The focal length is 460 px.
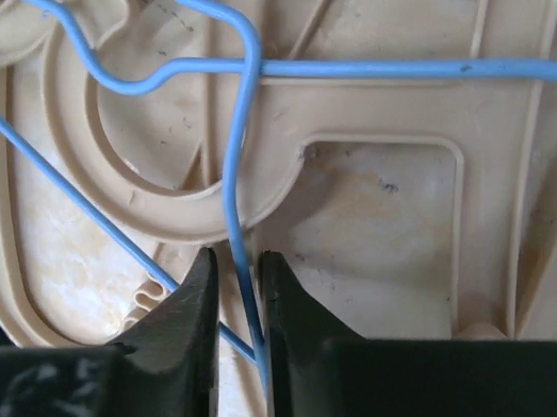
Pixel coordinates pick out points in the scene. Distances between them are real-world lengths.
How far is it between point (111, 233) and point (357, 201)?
8.9cm

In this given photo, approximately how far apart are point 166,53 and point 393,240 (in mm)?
90

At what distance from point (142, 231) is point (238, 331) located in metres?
0.050

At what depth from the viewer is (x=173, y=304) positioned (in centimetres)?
9.7

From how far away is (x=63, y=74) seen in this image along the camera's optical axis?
14.5 cm

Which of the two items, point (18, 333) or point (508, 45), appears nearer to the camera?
point (508, 45)

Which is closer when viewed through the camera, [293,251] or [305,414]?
[305,414]

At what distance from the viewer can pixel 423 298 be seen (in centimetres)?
14.8

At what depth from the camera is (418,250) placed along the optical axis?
142mm

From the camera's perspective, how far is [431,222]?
138 millimetres

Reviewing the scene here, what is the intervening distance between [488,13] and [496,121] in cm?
2.7

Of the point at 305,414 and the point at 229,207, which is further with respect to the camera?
the point at 229,207

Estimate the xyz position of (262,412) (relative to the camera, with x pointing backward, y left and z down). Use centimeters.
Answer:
(-18.5, 0.7, 8.1)

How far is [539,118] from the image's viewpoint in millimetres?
119

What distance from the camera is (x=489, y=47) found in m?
0.116

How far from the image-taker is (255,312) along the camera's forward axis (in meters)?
0.145

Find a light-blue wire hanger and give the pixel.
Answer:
(236,150)

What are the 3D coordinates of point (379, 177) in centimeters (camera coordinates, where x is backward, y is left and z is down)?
(-13.6, -3.0, -0.9)
